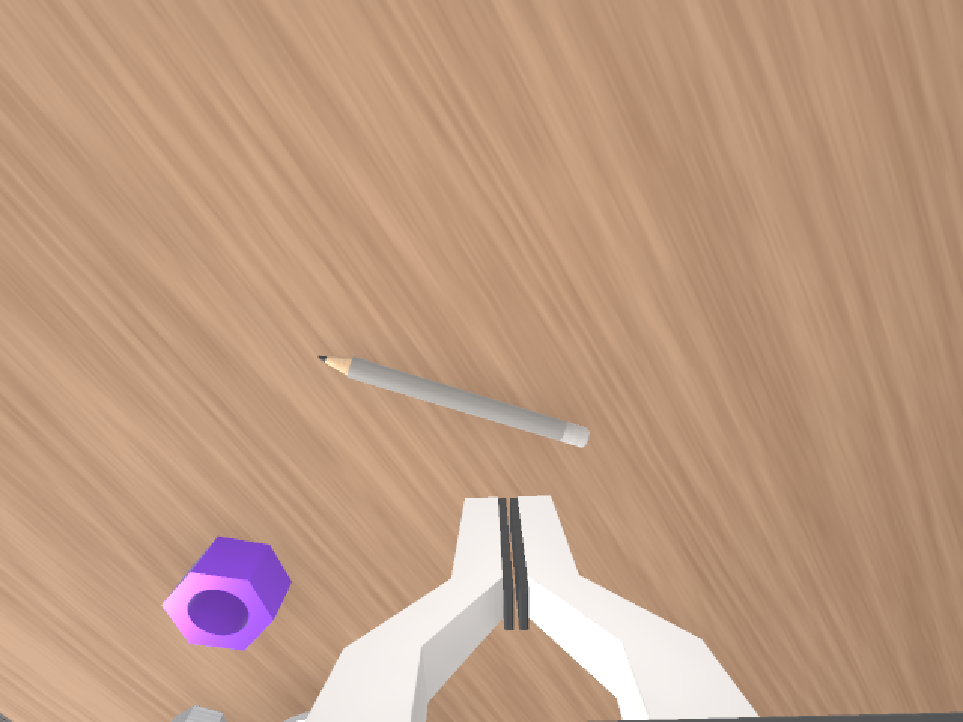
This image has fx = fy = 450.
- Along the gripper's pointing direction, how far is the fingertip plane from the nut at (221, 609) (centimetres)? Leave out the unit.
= 4.9
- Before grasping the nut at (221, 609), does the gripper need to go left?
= Yep
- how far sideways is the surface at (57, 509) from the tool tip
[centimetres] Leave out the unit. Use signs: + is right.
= -18.6
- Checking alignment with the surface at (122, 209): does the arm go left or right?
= left
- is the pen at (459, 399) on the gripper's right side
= Nope
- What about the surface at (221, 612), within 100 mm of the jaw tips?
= Nope
